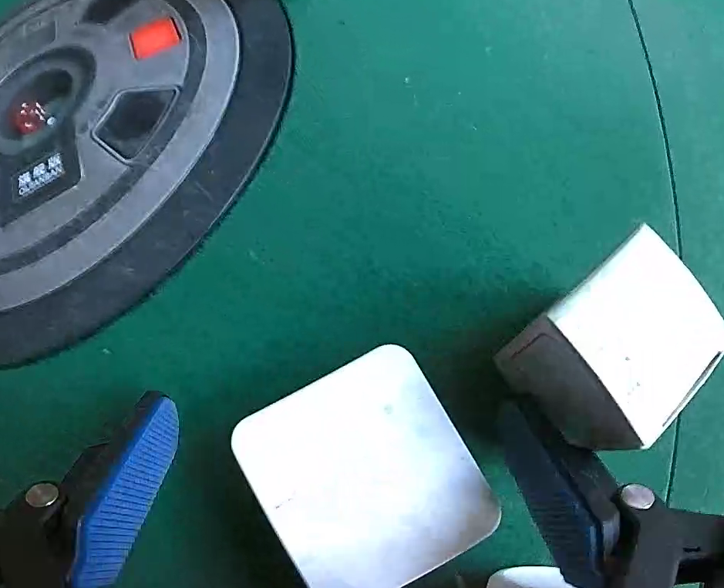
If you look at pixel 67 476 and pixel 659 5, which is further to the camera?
pixel 659 5

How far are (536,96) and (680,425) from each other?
128mm

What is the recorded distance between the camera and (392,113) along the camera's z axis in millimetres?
157

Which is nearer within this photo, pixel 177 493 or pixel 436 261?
pixel 177 493

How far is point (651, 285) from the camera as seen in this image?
0.283ft

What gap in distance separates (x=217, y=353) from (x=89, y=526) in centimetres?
6.9

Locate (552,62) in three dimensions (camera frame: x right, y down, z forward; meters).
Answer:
(0.080, -0.094, 0.168)

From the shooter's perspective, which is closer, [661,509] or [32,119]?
[661,509]

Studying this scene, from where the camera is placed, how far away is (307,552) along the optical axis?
0.09 m

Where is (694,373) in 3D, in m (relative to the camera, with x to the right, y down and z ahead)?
(0.069, 0.017, 0.080)

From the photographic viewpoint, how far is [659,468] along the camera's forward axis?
0.12 meters

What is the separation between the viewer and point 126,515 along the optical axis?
82 mm

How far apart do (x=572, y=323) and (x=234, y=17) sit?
0.593ft

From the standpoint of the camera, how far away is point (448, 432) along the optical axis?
3.94 inches

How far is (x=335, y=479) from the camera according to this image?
0.10 m

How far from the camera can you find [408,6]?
178 millimetres

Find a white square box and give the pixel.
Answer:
[366,477]

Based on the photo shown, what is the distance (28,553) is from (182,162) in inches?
5.13
